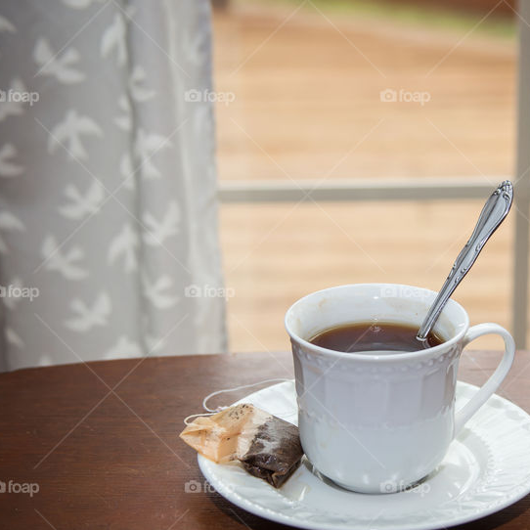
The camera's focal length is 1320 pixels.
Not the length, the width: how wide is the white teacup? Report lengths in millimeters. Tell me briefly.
Maybe 82 mm.
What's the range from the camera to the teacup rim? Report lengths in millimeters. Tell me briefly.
543 mm, roughly.
